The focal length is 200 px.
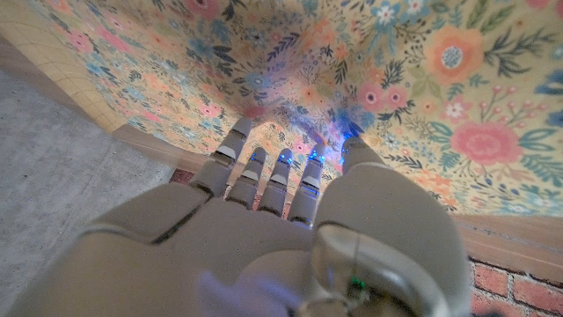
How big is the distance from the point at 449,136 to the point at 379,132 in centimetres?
3.3

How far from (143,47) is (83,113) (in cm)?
45.6

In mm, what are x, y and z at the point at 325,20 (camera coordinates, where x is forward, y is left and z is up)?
(89, -18, 61)

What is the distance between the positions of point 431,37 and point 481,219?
14.67 inches

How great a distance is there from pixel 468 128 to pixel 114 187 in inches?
31.44

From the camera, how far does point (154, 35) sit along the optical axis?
0.13 metres

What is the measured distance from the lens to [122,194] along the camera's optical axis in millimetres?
630

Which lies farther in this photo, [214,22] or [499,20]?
[214,22]

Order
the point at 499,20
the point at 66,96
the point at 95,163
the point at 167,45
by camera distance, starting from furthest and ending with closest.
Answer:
the point at 95,163 → the point at 66,96 → the point at 167,45 → the point at 499,20

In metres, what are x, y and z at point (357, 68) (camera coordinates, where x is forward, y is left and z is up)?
(0.098, -0.037, 0.045)

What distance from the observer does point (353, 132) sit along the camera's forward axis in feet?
0.41

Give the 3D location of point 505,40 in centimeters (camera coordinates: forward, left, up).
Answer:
(6.7, -7.6, 4.0)

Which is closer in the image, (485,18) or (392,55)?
(485,18)

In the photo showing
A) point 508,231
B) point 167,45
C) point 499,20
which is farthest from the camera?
point 508,231

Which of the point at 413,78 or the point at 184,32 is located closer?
the point at 413,78

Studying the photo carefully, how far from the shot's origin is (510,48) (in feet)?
0.22

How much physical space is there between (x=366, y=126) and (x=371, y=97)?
0.02 meters

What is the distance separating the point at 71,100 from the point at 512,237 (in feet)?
2.79

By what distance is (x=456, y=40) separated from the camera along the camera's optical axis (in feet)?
0.24

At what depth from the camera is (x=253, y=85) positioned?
5.27 inches

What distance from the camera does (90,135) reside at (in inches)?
19.81

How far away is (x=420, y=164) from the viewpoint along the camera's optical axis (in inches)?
4.85

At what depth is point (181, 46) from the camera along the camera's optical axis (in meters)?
0.13
